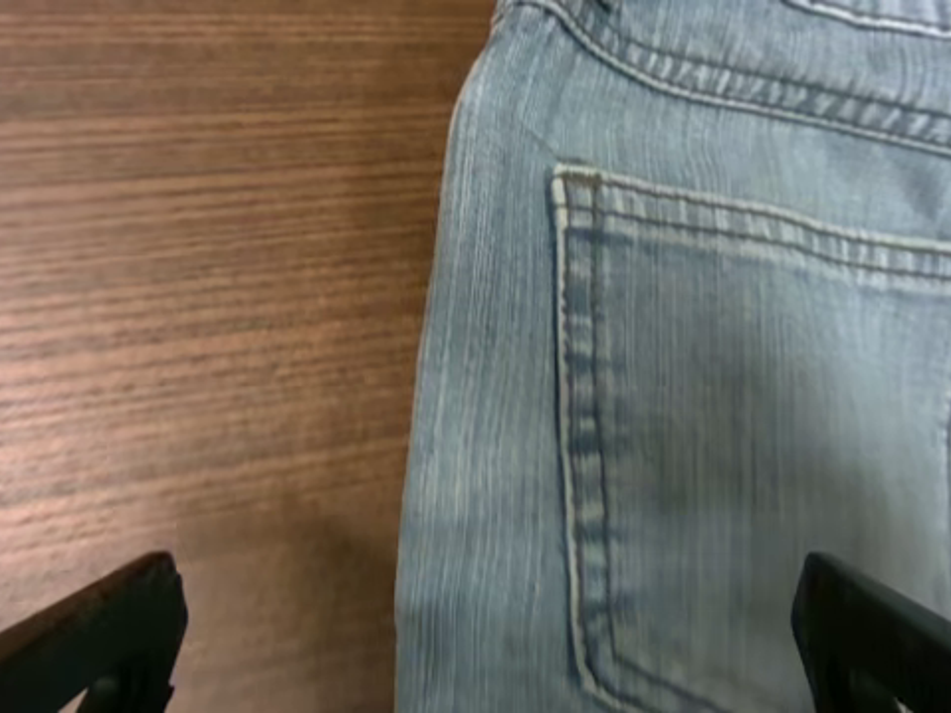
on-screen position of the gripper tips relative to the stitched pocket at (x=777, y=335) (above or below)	below
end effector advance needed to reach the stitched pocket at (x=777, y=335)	7.2 cm
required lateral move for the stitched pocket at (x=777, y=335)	right
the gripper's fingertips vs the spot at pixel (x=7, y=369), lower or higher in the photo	lower
